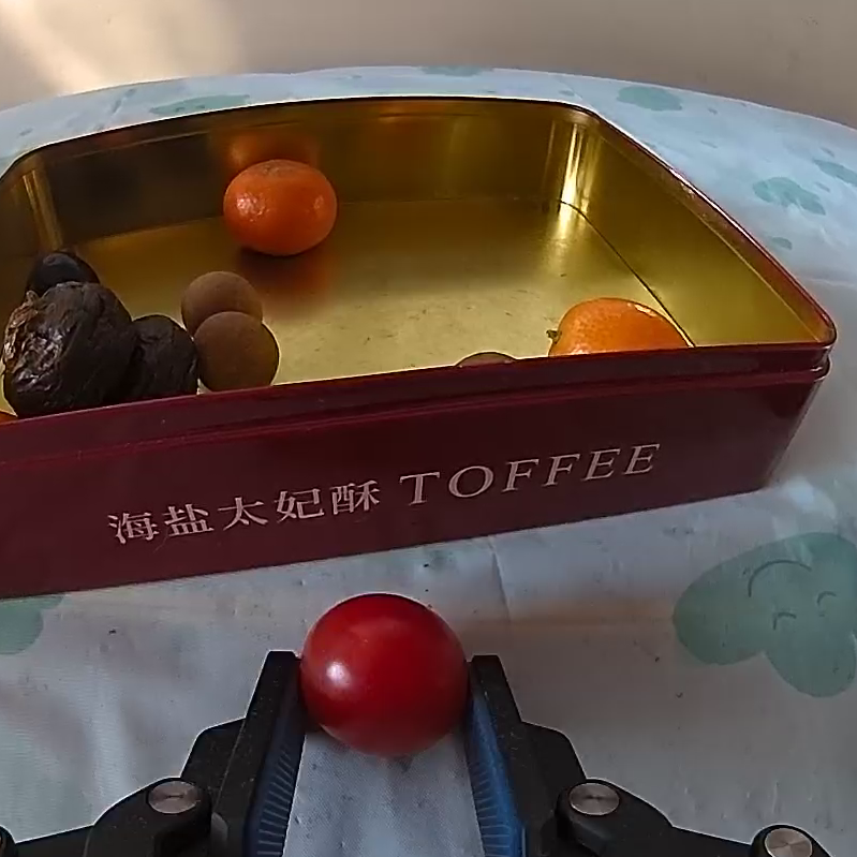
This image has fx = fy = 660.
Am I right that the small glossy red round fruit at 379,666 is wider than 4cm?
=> no
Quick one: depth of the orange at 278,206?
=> 22cm
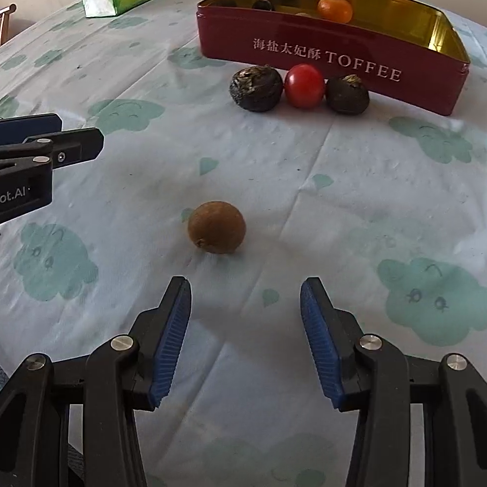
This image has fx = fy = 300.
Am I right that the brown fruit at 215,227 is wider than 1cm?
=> yes
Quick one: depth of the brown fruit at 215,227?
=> 13cm
